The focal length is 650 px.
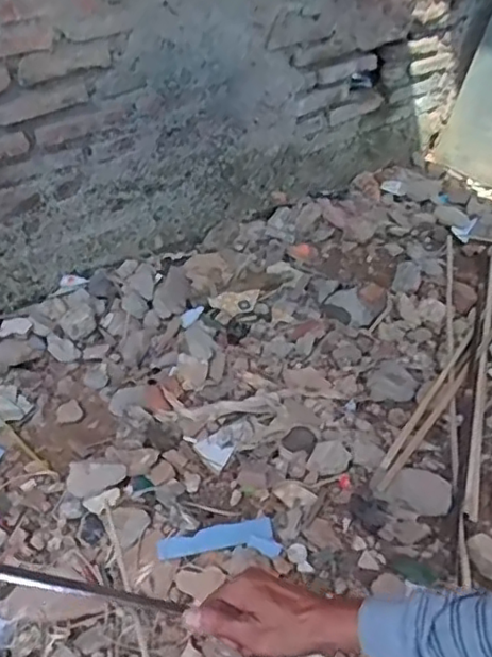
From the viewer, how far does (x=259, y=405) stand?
1359 mm

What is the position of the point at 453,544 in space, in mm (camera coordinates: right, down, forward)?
(353, 368, 1123)

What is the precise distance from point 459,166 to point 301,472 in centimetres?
148.0

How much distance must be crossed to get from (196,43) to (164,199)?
1.402ft

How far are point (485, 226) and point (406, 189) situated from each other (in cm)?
32.8

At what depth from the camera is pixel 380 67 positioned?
2174mm

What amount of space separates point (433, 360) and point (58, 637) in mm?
957

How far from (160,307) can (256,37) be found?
2.565 ft

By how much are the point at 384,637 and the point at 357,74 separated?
1905 millimetres

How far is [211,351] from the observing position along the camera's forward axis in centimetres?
151.3

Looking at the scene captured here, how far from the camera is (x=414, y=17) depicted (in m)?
2.174

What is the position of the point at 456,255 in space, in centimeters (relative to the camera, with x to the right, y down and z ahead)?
(62.8, -21.9, 194.3)

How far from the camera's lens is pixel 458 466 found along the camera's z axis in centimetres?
127.5

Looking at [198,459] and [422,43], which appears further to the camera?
[422,43]

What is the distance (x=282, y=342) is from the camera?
1563mm

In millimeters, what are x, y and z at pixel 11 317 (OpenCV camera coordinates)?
(-591, -29, 1618)

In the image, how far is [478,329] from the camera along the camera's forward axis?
160.7cm

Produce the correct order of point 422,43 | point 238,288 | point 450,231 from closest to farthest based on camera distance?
1. point 238,288
2. point 450,231
3. point 422,43

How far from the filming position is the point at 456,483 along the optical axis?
4.027 ft

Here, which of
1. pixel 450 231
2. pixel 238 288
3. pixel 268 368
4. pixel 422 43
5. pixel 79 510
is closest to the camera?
pixel 79 510

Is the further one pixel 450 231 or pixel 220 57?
pixel 450 231

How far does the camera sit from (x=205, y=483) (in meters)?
1.253

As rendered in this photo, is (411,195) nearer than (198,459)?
No
